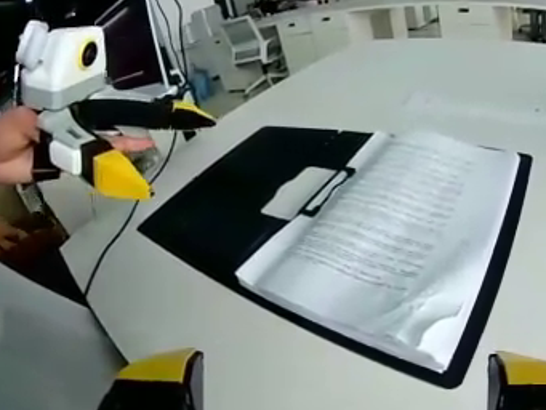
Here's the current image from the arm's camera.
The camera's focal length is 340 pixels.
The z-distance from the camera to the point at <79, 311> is 38.0 cm.
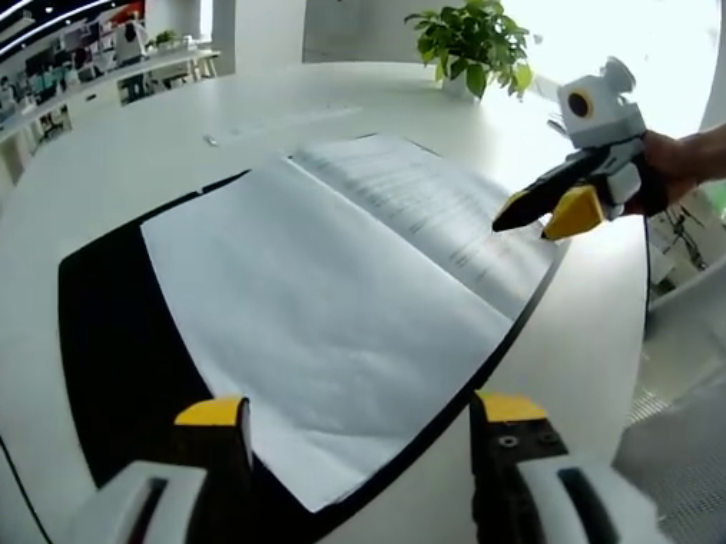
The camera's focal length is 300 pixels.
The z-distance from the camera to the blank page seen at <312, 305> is 20.3 cm.
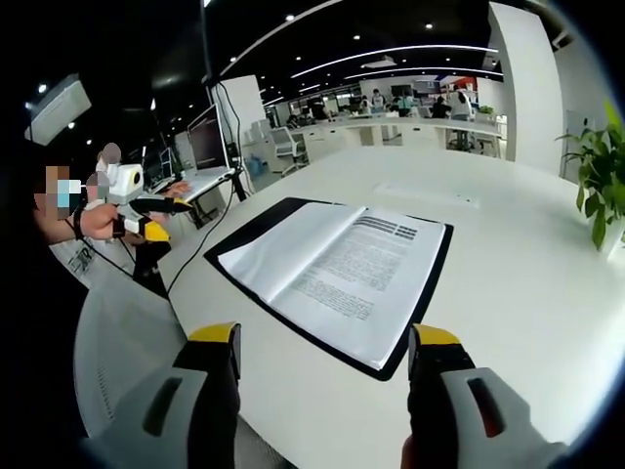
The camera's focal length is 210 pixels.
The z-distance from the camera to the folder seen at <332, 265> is 32.9 cm.
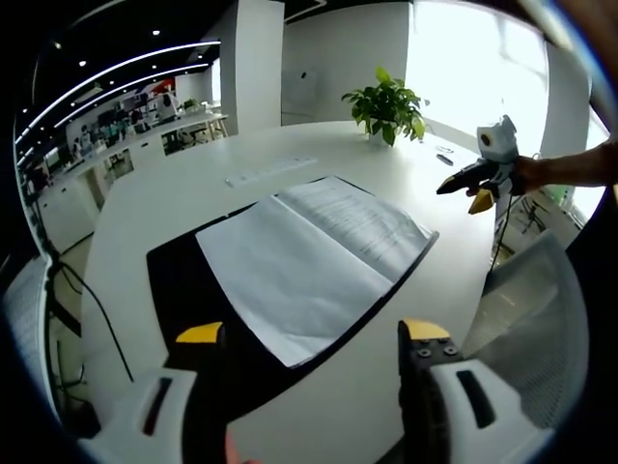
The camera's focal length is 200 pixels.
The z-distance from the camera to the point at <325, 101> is 267.3 cm.
